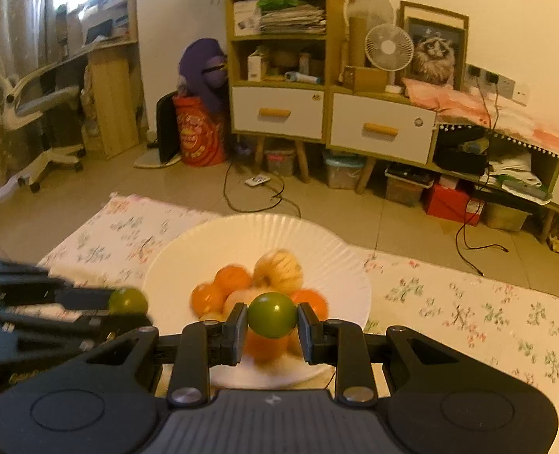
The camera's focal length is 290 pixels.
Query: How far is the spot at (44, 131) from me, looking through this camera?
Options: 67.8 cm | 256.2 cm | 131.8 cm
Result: 131.8 cm
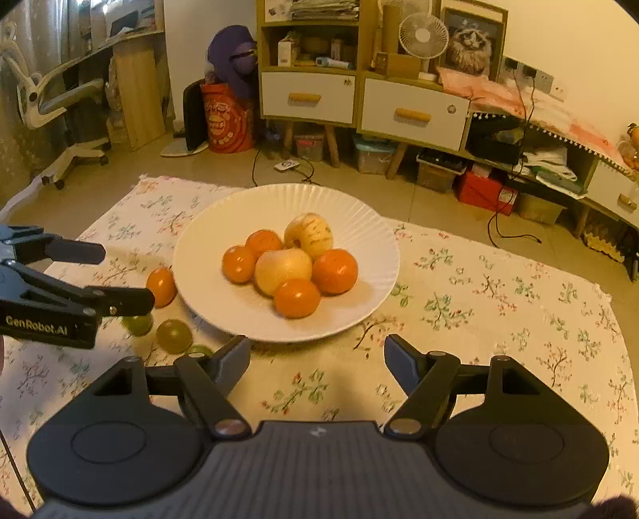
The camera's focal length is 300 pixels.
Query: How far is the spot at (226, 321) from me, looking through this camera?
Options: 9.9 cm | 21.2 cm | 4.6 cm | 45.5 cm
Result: 21.2 cm
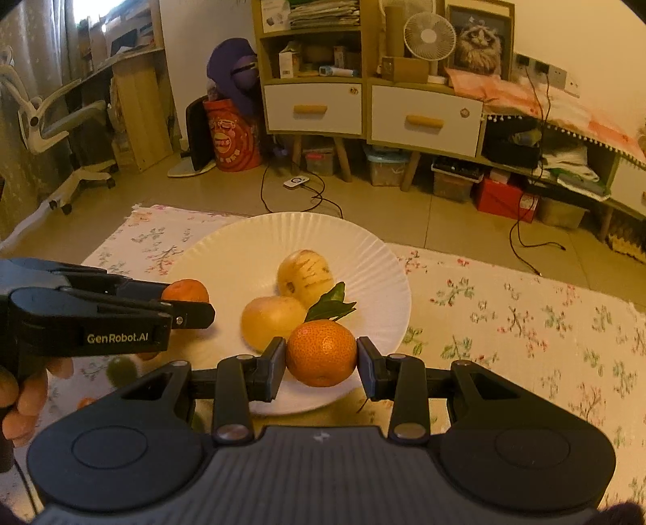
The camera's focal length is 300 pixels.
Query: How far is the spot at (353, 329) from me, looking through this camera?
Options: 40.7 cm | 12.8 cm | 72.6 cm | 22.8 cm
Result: 22.8 cm
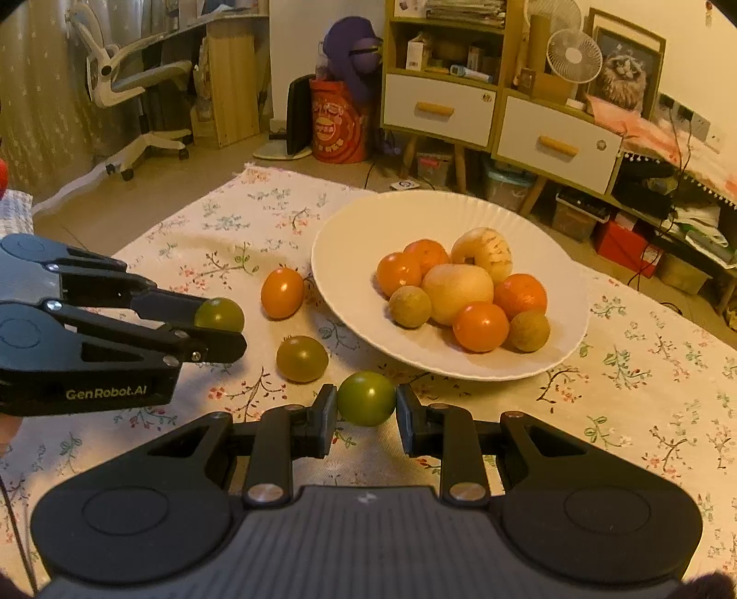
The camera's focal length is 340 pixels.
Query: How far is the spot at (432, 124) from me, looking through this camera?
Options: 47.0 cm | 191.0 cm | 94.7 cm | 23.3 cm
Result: 94.7 cm
